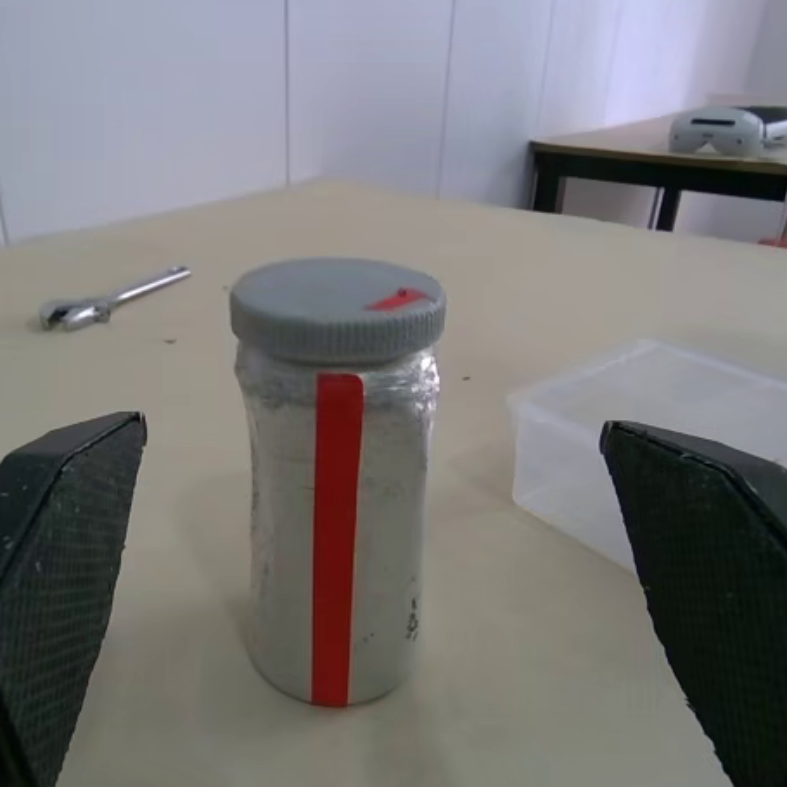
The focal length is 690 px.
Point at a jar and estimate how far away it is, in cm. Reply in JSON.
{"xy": [338, 377], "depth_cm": 14.5}
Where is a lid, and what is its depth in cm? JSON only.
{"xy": [334, 312], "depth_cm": 14.4}
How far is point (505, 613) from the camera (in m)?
0.208
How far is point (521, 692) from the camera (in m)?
0.182
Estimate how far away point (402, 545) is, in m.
0.170
